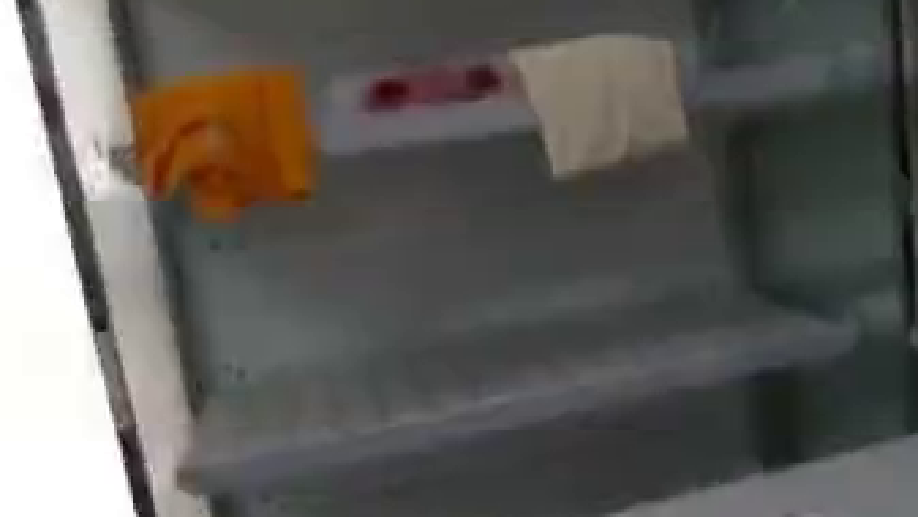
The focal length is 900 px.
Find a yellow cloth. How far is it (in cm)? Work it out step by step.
Pixel: (222, 126)
Opposite edges: (136, 156), (312, 136)
Span in pixels = sqrt((312 - 136)^2 + (156 - 136)^2) = 177 px
Real span: about 18.5 cm
Distance from the camera = focal length * real span / span in pixels = 900 * 18.5 / 177 = 94.1 cm
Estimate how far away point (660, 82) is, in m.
1.13
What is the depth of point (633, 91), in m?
1.12
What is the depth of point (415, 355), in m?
1.39
